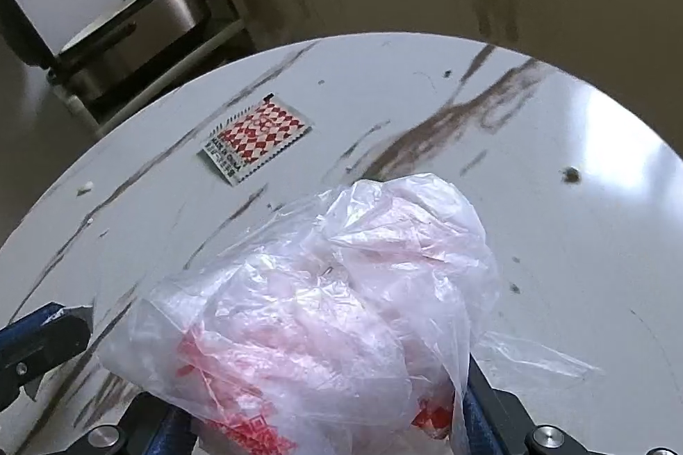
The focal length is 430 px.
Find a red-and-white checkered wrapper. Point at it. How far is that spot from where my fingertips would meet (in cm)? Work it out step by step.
Where the fingertips would meet: at (321, 362), depth ≈ 12.9 cm
Red-and-white checkered wrapper: at (270, 127), depth ≈ 26.5 cm
Forward = object depth - fingertip depth = 26.5 - 12.9 = 13.6 cm
Right of the fingertips ≈ -3.2 cm
Down from the fingertips ≈ -11.2 cm
Total distance = √(forward² + right² + down²) = √(13.6² + (-3.2)² + (-11.2)²) = 17.9 cm
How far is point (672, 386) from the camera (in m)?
0.100
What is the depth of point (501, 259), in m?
0.156
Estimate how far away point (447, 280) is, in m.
0.094
